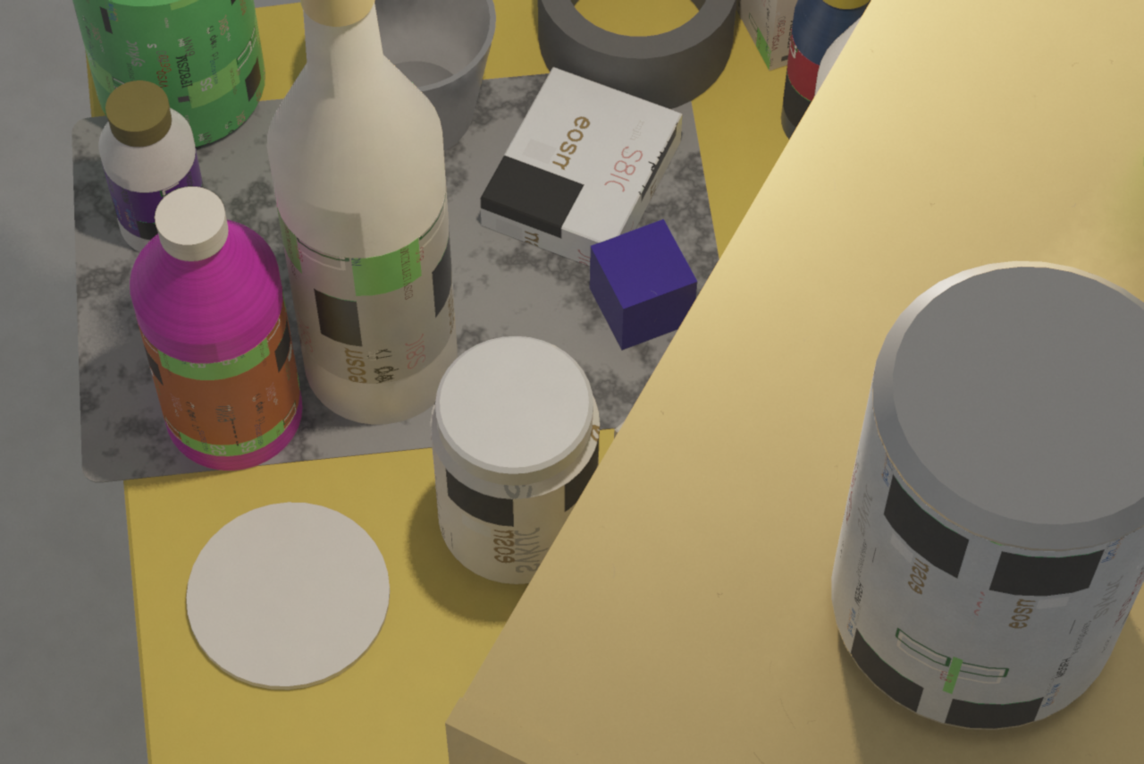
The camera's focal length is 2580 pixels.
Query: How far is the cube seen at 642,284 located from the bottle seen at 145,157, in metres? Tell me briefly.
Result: approx 0.25m
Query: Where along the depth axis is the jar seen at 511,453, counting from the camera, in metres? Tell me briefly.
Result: About 1.12m.
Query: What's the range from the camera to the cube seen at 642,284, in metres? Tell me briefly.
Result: Somewhere near 1.25m.
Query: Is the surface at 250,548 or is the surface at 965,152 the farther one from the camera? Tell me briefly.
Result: Looks like the surface at 250,548.
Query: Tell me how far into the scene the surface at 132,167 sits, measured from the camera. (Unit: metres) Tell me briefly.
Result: Estimated at 1.25m.
